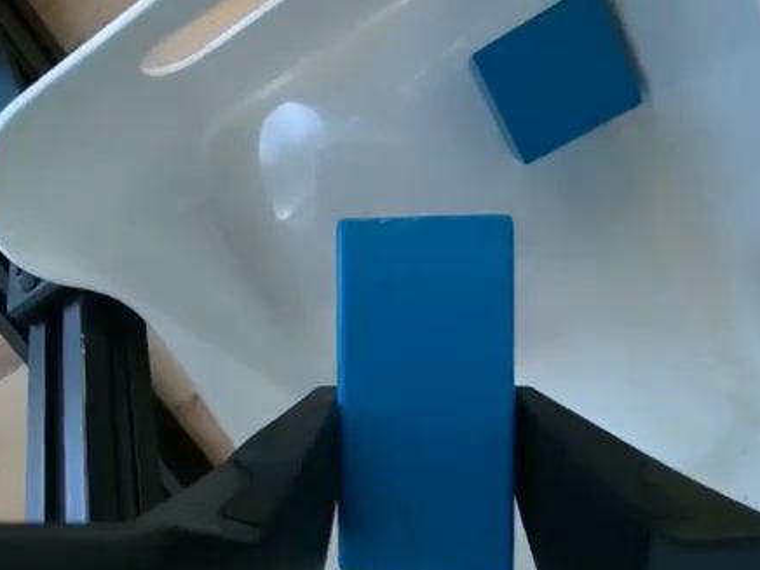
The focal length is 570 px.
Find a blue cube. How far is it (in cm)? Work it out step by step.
Position in the image: (556, 70)
Endpoints: (493, 109), (622, 40)
Span in the image = √((622 - 493)² + (109 - 40)²) = 146 px
Real span ≈ 3.5 cm
Depth = focal length × real span / span in the image = 570 × 3.5 / 146 = 13.7 cm
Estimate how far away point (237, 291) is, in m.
0.187
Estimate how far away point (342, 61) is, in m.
0.169
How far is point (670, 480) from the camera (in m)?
0.070
